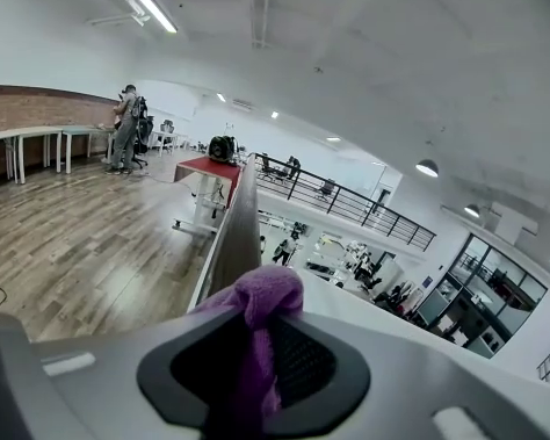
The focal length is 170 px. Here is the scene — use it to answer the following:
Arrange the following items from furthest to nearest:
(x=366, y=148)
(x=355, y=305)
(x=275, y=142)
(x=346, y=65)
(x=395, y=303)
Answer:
(x=275, y=142) > (x=395, y=303) > (x=366, y=148) > (x=346, y=65) > (x=355, y=305)

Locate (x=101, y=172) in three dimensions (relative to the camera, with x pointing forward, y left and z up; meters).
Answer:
(2.377, 3.313, 0.933)

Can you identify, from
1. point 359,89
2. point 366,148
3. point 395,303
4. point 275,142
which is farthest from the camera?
point 275,142

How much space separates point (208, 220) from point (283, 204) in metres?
2.500

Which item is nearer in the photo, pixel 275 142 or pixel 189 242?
pixel 189 242

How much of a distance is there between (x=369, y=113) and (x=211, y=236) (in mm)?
4424

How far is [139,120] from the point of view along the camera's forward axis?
2.593 meters

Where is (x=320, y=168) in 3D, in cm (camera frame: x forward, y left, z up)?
(841.6, -228.8, 251.7)

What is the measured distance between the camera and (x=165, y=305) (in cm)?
100.6

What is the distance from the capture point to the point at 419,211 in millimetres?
5301

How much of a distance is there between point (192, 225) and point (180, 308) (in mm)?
1210

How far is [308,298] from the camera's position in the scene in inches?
103.67

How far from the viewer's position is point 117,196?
76.13 inches

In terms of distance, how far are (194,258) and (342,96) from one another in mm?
4379

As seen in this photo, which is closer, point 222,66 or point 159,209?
point 159,209

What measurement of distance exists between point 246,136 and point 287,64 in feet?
16.540

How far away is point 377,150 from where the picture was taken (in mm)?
4177

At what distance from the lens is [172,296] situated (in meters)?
1.096

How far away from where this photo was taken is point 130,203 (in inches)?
75.62

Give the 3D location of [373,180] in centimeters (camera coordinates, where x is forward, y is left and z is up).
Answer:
(599.9, -362.0, 143.6)

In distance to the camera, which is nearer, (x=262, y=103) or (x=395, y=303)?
(x=262, y=103)

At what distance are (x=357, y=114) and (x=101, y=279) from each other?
5.217m

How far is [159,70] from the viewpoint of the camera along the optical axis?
2.928m
